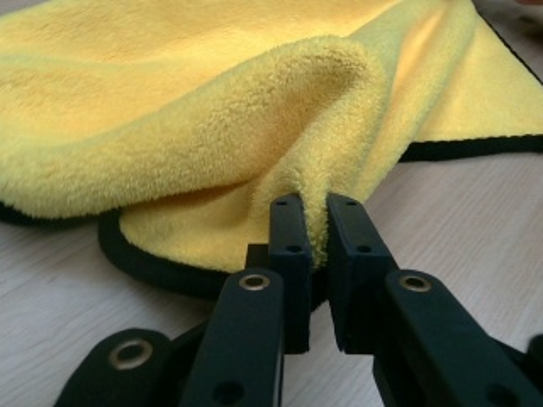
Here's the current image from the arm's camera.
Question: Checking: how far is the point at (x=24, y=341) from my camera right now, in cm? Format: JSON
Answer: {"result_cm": 12.2}

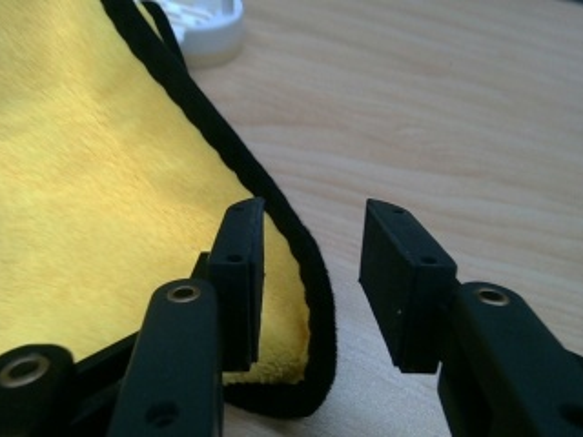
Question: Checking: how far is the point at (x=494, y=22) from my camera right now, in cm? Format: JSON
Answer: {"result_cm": 34.9}

